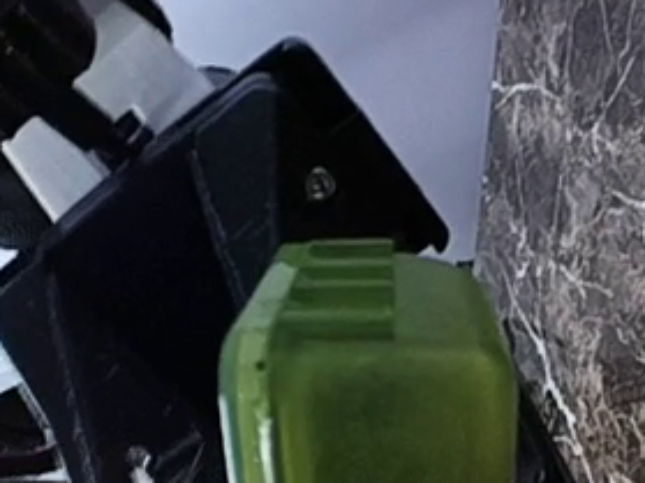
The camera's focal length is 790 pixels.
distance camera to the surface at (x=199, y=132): 0.161 m
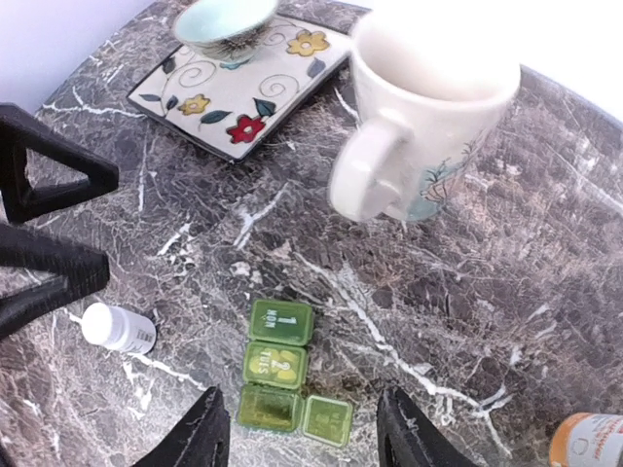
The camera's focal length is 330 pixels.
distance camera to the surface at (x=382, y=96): 0.144 m
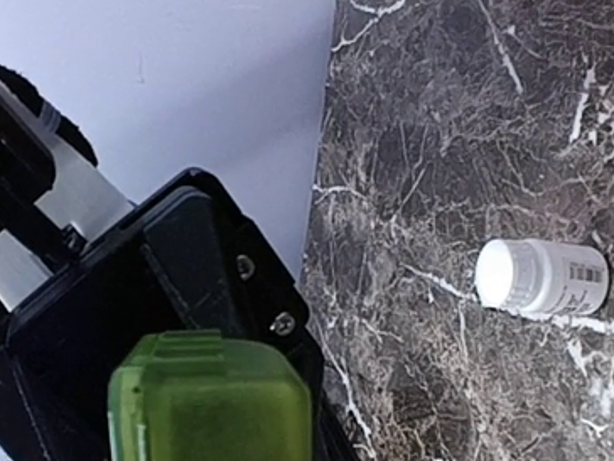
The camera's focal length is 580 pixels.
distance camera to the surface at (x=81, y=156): 0.165 m
